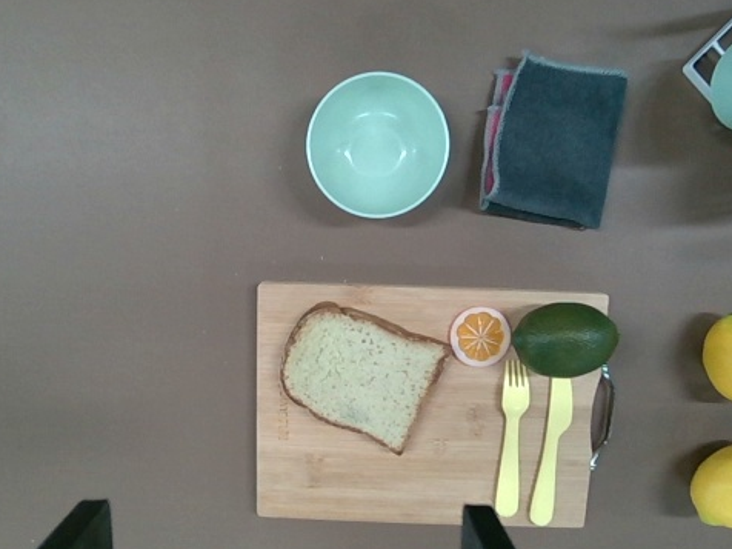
**Question:** How far back from the lens is the point at (129, 93) in inches?
**Answer:** ~22 inches.

**Question:** What distance separates the point at (180, 375) from the camera in inches?
**Answer:** ~23 inches.

**Question:** What's the as-the-crow-flies distance from the point at (482, 392) to the point at (129, 93) in inches?
**Answer:** ~17 inches.

**Question:** Give me the depth of the point at (286, 523). [inches]
**Answer:** ~24 inches.

**Question:** From the camera, how far is the point at (343, 269) in inches?
**Answer:** ~23 inches.

